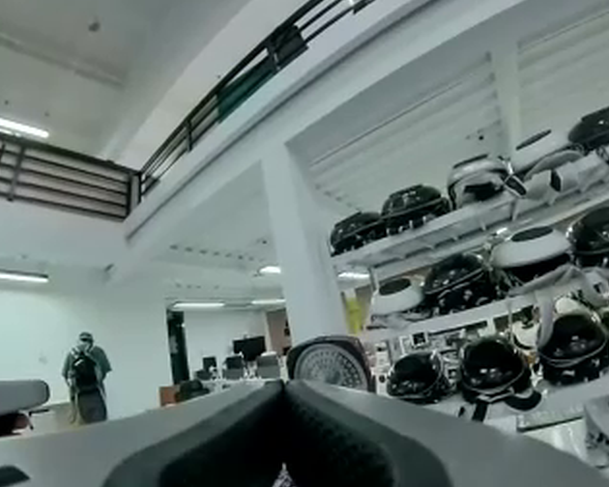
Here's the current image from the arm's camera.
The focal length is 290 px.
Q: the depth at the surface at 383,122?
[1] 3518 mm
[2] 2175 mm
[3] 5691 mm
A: 2
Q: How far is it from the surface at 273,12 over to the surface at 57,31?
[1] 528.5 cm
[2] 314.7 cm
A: 2
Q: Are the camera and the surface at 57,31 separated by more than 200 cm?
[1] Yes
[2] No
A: 1
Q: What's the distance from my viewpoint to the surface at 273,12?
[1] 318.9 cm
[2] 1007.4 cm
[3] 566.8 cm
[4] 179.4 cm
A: 1
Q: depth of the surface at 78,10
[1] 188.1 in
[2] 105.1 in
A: 2
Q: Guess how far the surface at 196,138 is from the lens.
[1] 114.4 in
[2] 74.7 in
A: 1
